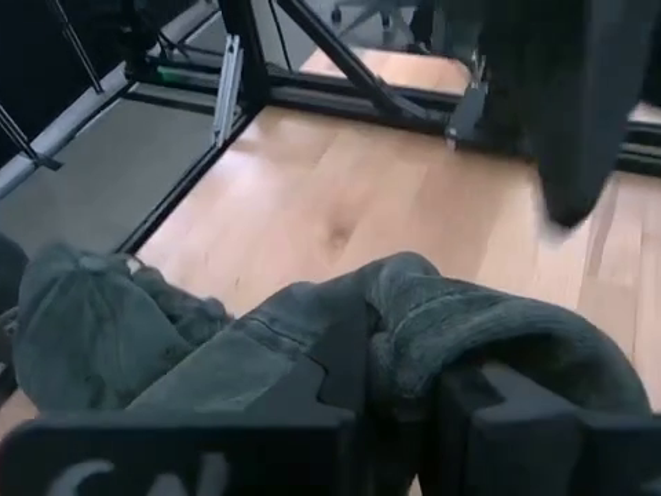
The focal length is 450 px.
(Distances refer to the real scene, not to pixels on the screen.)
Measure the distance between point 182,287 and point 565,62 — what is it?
0.448 metres

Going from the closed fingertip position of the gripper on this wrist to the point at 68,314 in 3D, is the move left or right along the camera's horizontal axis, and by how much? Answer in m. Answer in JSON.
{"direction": "left", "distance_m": 0.171}

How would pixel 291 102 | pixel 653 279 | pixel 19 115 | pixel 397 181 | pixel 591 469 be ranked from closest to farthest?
pixel 591 469
pixel 653 279
pixel 397 181
pixel 291 102
pixel 19 115

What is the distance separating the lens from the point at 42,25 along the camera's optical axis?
223.6 centimetres

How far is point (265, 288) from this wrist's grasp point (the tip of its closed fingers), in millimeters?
378

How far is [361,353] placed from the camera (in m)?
0.074

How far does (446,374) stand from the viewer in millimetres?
68

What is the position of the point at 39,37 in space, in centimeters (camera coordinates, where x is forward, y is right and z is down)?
(223.4, -147.7, -106.5)

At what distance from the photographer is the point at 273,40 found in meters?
0.654

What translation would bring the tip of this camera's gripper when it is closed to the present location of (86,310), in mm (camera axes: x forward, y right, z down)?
(163, -160, 20)

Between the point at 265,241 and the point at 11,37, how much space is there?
2.362 metres

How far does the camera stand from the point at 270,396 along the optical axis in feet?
0.201

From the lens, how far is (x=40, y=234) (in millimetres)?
1920

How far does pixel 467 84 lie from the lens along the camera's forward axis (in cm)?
64.0

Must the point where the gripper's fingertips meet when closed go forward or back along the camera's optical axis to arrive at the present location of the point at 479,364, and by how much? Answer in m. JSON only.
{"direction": "back", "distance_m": 0.038}

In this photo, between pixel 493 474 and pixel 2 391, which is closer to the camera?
pixel 493 474

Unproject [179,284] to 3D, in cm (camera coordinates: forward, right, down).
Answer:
(49.3, -16.7, 4.0)

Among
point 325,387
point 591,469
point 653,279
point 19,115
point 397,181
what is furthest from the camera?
point 19,115

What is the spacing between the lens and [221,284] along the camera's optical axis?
48.7 centimetres

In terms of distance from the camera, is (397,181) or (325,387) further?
(397,181)

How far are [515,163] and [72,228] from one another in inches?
75.45

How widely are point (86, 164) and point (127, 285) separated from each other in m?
2.259

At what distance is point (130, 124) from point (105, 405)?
2.419 m

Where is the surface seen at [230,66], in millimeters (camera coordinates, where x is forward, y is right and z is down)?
(624, -140, -254)

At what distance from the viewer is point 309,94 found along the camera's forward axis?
680 millimetres

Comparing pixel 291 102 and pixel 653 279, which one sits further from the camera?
pixel 291 102

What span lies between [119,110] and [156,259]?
2335 mm
